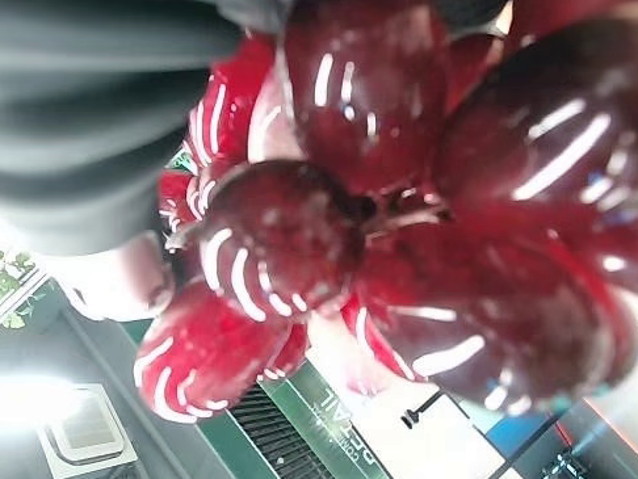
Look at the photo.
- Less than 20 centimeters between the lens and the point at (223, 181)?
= Yep.
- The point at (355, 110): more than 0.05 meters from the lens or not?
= Yep.
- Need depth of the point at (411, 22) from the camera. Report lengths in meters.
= 0.065
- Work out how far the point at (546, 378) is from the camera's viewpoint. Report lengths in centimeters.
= 6.4
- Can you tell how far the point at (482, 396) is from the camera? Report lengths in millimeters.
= 68
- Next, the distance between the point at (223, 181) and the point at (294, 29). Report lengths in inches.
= 1.1
